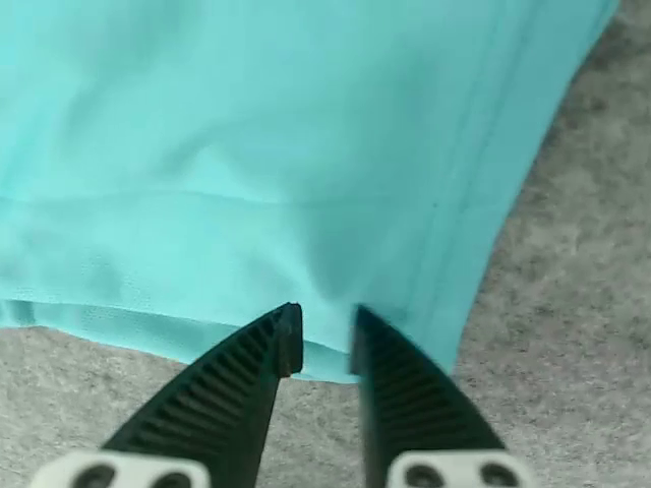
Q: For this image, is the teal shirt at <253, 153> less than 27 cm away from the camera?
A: Yes
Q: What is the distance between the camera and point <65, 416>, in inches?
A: Roughly 8.5 in.
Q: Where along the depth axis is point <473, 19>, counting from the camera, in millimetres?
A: Roughly 102 mm.
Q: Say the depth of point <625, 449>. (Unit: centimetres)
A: The camera is 19.8 cm from point <625, 449>.
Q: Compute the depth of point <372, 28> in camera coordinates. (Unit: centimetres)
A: Somewhere near 10.4 cm.
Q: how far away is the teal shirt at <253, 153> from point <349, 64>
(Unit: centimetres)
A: Best guess: 3.4 cm.
